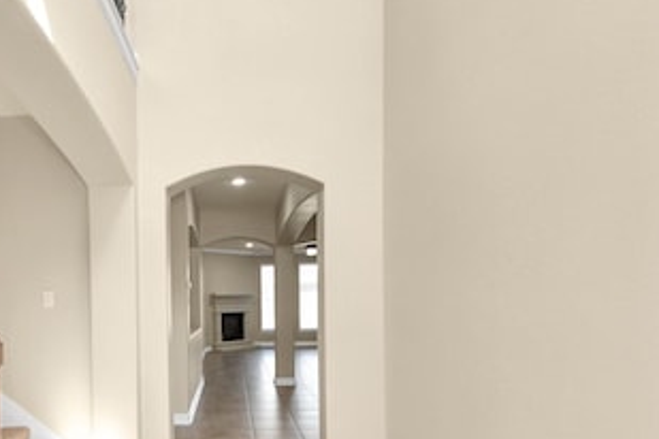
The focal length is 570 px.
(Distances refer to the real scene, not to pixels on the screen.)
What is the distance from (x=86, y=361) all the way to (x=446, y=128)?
288 centimetres

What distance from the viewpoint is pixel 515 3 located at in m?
2.65

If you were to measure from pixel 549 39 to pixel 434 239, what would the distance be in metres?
1.26

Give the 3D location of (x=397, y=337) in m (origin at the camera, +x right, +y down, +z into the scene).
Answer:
(0.42, 0.82, 3.95)

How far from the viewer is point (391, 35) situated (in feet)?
14.0

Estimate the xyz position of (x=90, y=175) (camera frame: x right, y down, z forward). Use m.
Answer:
(-1.61, -0.30, 3.66)

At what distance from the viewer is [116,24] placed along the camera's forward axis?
3322 millimetres

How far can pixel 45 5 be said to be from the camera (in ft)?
6.37

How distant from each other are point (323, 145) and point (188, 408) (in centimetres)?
334

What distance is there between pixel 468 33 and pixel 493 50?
1.04 feet

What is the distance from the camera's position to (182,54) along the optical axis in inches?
166

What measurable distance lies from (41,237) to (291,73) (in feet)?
7.26

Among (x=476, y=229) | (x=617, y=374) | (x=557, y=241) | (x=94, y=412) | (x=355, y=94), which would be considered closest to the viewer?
(x=617, y=374)

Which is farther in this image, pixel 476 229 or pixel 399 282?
pixel 399 282

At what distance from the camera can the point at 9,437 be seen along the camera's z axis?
11.3 feet

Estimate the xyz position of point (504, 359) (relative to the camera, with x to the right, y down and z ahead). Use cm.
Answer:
(70, 61, 255)

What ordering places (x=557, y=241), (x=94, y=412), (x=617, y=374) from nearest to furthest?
(x=617, y=374) < (x=557, y=241) < (x=94, y=412)

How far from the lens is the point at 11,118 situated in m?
4.03

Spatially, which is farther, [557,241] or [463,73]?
[463,73]

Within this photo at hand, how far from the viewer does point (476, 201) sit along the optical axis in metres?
2.91

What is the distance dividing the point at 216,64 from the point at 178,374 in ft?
10.3

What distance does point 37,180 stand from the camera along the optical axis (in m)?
4.01
